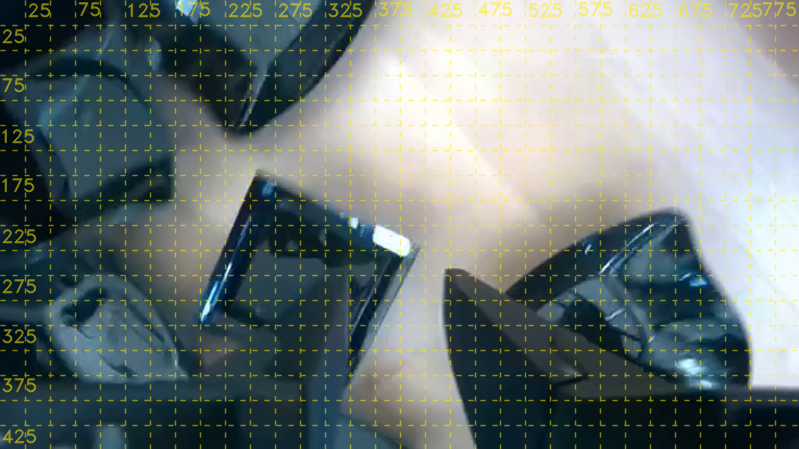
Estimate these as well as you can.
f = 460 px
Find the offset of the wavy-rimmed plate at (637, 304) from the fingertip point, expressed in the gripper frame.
right by 72 mm, down by 16 mm, forward by 22 mm
